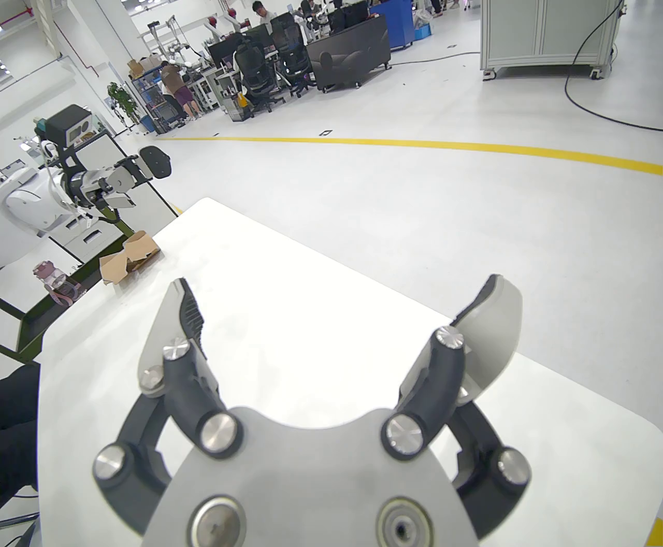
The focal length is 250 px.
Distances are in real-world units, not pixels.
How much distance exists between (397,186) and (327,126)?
1414 mm

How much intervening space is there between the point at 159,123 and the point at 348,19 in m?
2.979

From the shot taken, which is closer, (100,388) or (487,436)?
(487,436)

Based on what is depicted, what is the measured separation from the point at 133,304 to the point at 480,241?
4.123ft

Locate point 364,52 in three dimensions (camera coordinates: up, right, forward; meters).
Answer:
(2.404, 0.445, 2.760)

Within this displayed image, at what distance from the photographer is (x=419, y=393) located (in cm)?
6.5

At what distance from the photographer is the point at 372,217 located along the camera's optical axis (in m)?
1.412

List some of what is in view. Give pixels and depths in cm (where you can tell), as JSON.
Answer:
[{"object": "pink bottle", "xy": [52, 283]}, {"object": "carton", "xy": [129, 255], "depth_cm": 59.0}]

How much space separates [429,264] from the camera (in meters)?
1.086

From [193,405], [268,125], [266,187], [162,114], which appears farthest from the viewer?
[162,114]

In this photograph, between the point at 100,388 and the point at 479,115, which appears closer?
the point at 100,388

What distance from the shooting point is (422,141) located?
5.919 feet

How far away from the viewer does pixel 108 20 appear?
121.10 inches

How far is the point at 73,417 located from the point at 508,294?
25.52 inches

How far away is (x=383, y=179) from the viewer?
5.352 ft

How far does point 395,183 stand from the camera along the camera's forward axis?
1556 mm

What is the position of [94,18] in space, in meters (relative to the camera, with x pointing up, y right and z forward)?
(3.364, -3.244, 2.964)

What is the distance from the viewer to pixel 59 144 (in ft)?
1.077
